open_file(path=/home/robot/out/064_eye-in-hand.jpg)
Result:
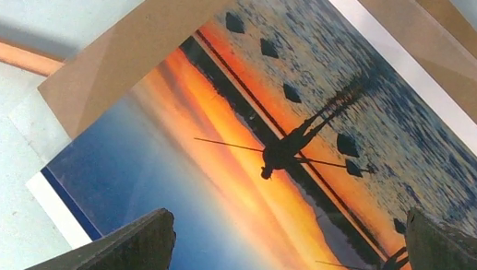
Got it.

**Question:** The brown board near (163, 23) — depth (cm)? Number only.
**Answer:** 34.2

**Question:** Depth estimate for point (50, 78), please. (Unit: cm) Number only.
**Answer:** 35.7

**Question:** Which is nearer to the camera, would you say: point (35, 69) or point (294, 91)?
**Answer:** point (294, 91)

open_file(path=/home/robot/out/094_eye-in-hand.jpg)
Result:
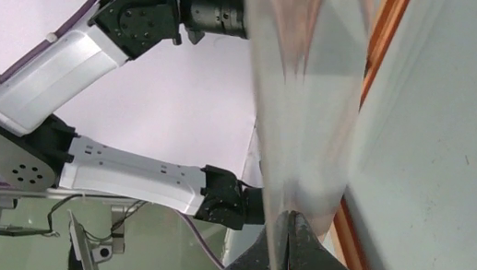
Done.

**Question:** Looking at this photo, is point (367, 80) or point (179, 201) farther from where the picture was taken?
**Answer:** point (179, 201)

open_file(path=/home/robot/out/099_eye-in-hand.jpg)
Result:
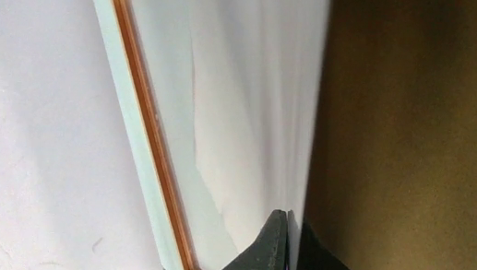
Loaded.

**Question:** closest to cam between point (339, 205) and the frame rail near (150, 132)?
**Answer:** point (339, 205)

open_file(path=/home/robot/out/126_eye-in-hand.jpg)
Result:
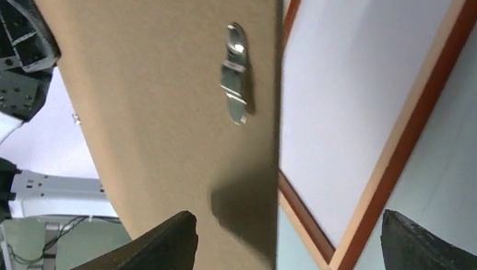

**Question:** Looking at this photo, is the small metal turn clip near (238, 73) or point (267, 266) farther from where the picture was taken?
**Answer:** point (267, 266)

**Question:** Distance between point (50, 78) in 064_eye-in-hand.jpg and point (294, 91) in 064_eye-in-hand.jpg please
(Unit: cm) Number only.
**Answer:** 20.5

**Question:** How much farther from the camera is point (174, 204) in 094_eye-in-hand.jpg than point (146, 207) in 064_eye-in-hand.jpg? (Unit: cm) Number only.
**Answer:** 29.5

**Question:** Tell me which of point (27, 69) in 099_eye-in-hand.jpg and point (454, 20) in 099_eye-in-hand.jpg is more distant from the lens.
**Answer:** point (27, 69) in 099_eye-in-hand.jpg

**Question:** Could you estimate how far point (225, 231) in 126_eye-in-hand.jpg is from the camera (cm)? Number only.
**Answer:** 14.7

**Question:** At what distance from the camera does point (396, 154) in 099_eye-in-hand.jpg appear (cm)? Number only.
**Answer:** 17.4

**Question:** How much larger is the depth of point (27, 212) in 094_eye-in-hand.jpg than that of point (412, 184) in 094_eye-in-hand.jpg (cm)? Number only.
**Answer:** 68.9

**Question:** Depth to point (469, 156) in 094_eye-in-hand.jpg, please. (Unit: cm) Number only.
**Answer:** 27.2

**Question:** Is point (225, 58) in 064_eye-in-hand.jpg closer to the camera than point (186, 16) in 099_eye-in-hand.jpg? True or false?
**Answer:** True

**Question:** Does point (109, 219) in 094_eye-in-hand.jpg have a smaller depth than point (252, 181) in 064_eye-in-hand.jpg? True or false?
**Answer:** False

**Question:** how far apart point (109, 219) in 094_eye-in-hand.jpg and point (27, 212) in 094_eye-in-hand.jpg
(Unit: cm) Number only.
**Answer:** 18.6

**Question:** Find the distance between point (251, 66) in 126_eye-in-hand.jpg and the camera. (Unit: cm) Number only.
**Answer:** 9.1

